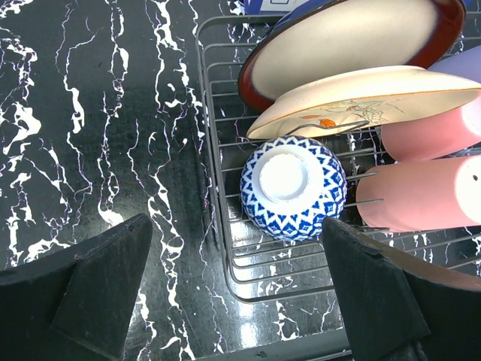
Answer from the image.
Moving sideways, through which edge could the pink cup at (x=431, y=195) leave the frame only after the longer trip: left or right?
left
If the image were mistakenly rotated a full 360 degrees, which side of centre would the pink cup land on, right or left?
right
